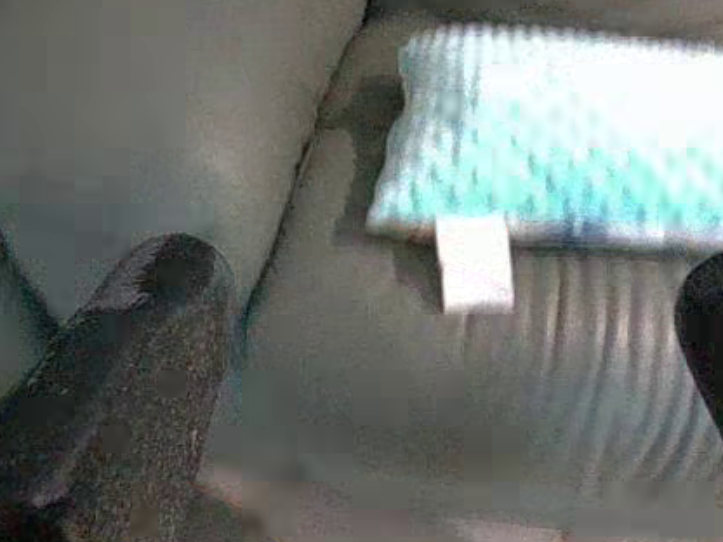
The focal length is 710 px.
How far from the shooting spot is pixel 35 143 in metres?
0.458

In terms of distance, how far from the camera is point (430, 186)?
1.583 feet

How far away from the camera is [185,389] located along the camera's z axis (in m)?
0.084

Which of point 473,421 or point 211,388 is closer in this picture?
point 211,388

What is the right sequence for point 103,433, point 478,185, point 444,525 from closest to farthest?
point 103,433, point 478,185, point 444,525

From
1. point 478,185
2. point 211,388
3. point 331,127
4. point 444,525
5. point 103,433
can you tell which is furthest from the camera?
point 444,525

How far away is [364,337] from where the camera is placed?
499 mm

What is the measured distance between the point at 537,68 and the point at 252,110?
0.219 m

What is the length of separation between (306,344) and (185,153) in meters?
0.156

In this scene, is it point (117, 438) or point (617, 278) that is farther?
point (617, 278)

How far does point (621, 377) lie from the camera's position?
19.03 inches

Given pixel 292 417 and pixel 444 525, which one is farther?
pixel 444 525

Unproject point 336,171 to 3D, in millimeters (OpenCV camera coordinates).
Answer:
(-20, -81, 565)

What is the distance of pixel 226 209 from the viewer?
476 millimetres

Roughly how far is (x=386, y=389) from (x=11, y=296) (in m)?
0.316

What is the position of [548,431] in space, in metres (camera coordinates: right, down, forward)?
(0.135, 0.116, 0.505)

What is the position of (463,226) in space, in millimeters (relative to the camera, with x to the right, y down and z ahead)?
(70, -31, 479)

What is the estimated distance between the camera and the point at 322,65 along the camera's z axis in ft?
2.229

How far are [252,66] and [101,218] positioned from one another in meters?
0.172

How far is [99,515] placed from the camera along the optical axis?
6.4 cm

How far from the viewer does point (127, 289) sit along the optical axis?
0.084 metres

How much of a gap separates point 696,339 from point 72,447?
3.13 inches

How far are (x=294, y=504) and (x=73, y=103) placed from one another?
1.892ft
